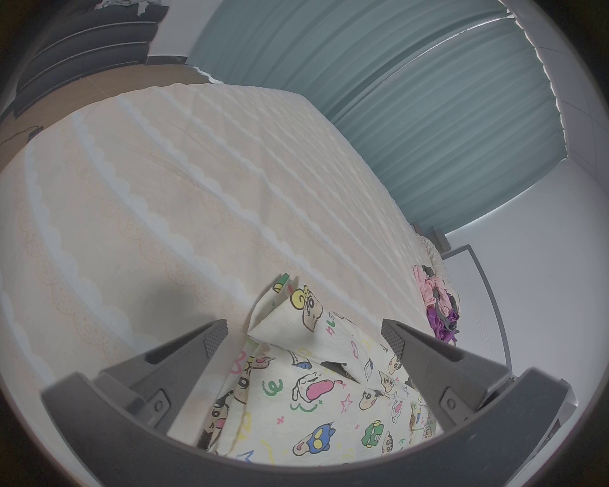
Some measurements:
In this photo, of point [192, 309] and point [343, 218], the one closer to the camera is point [192, 309].
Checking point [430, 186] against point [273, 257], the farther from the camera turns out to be point [430, 186].
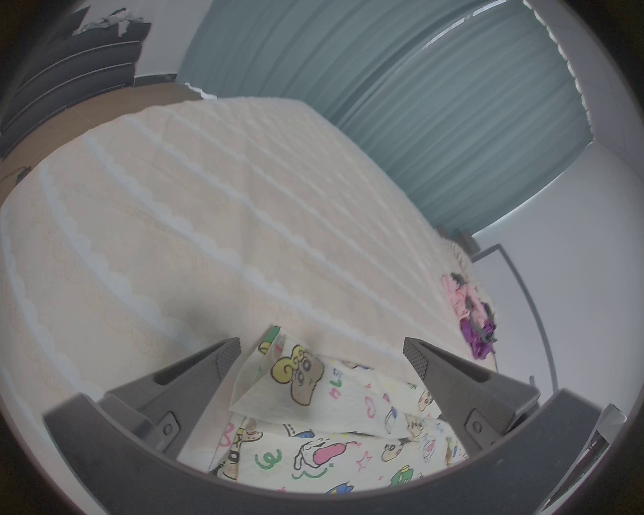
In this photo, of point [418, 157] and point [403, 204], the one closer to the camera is point [403, 204].
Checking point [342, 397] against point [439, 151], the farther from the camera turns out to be point [439, 151].
